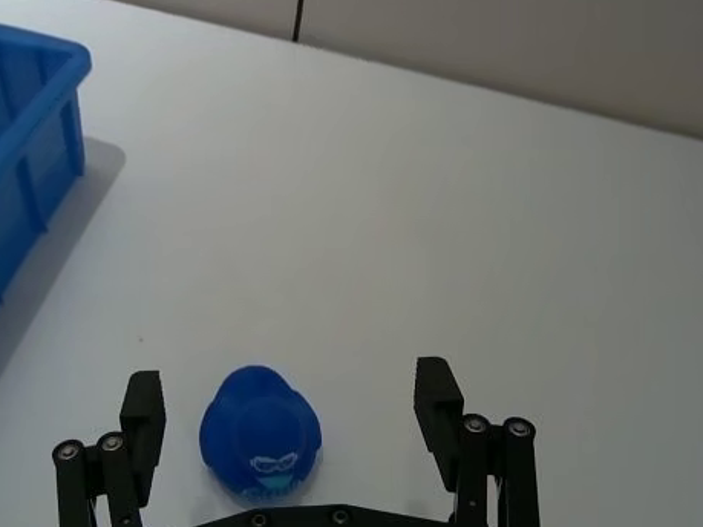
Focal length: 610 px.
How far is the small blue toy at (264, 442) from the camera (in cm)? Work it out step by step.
True size ≈ 4.7 cm
Edge pixels: (215, 396), (304, 479)
Size in the image = √((304 - 215)² + (479 - 396)²) = 122 px
Distance = focal length × true size / size in the image = 610 × 4.7 / 122 = 23.5 cm
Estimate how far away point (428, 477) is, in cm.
24.8
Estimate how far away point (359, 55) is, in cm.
47.0
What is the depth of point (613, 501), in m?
0.248
